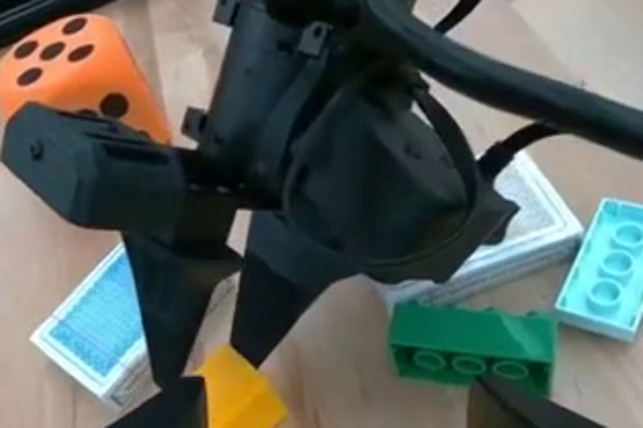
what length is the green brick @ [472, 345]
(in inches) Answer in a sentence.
At full length, the green brick @ [472, 345] measures close to 2.4 inches.
